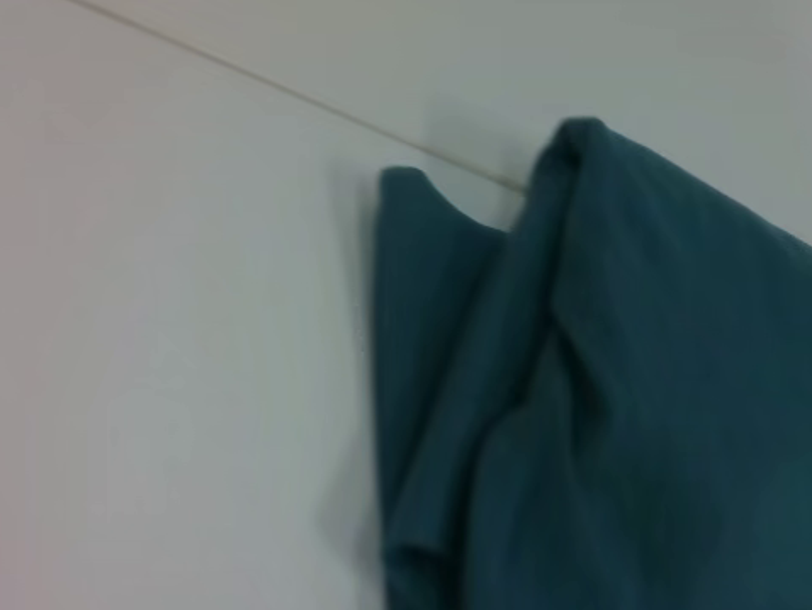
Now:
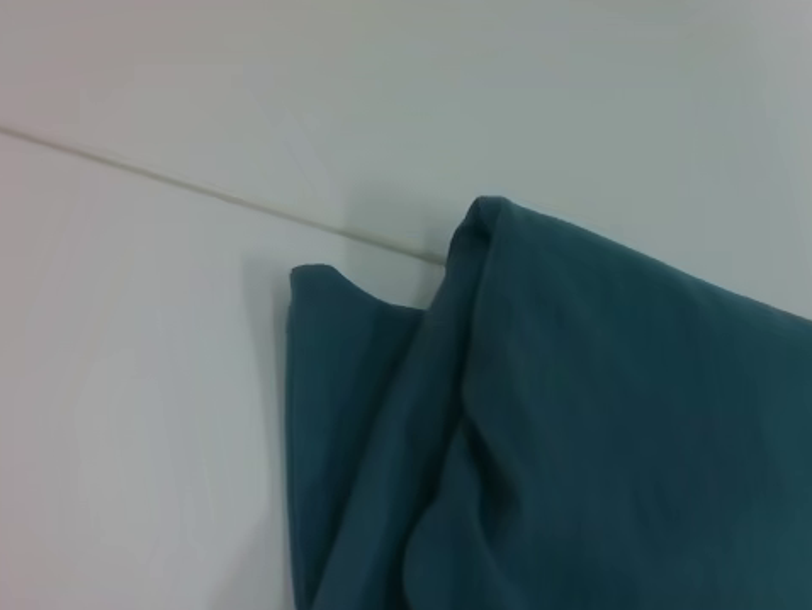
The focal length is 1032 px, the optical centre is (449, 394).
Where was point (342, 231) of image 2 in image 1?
[421, 147]
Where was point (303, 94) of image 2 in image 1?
[382, 11]
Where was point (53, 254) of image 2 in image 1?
[144, 136]
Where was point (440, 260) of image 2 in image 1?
[517, 186]
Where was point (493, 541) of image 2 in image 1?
[582, 452]
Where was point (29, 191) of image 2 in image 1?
[120, 72]
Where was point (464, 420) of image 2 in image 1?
[556, 330]
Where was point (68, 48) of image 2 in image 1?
out of view
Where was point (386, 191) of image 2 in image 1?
[464, 113]
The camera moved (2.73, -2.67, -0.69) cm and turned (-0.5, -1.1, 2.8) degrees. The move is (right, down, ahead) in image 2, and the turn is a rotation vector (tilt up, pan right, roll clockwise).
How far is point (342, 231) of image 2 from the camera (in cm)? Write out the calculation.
In image 1: (421, 147)
Lens distortion: small
Without the rotation = (421, 147) rotated by (0.5, 1.1, -2.8) degrees = (429, 139)
Disparity in y = 139 - 231 = -92 px
Pixels from centre = 139 - 394 = -255 px
Depth = (focal length × move down - pixels from centre × move ahead) / disparity = (1032 × (-2.67) - (-255) × (-0.69)) / (-92) = (-2755.44 - 175.95) / (-92) = -2931.39 / (-92) = 31.9 cm
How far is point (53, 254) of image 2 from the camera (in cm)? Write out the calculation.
In image 1: (144, 136)
Lens distortion: small
Without the rotation = (144, 136) rotated by (0.5, 1.1, -2.8) degrees = (152, 143)
Disparity in y = 143 - 254 = -111 px
Pixels from centre = 143 - 394 = -251 px
Depth = (focal length × move down - pixels from centre × move ahead) / disparity = (1032 × (-2.67) - (-251) × (-0.69)) / (-111) = (-2755.44 - 173.19) / (-111) = -2928.63 / (-111) = 26.4 cm
